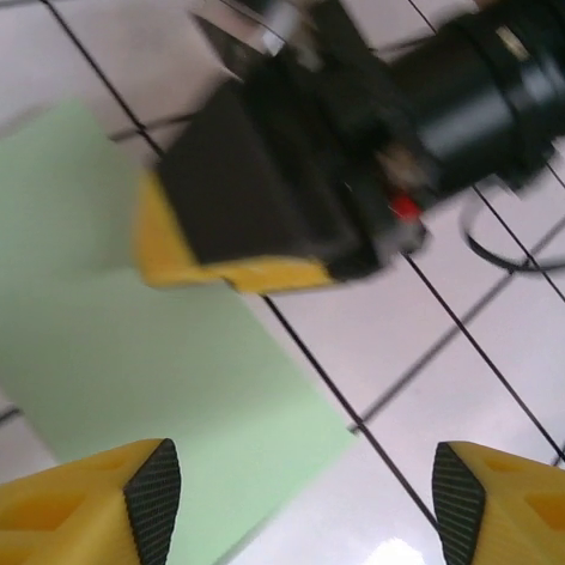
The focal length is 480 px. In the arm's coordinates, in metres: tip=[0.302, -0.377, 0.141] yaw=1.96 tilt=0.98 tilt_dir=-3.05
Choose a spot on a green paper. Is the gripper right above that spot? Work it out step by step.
Green paper: pixel (98, 323)
Where the gripper would land: (180, 494)
Error right in the image ≈ -0.045 m
Error up in the image ≈ 0.070 m
Image right, in the arm's axes = (cos(yaw), sin(yaw)) = (cos(1.96), sin(1.96)) = (-0.379, 0.925)
Image up, in the arm's axes = (-sin(yaw), cos(yaw)) = (-0.925, -0.379)
Move = error right × image right + error up × image up = -0.045 × (-0.379, 0.925) + 0.070 × (-0.925, -0.379) = (-0.048, -0.068) m
New position = tip + move = (0.302, -0.377) + (-0.048, -0.068) = (0.254, -0.445) m
Length of the move = √((-0.048)² + (-0.068)²) = 0.083 m
Lined up (within 0.02 m)? 0.083 ≥ 0.02, so no
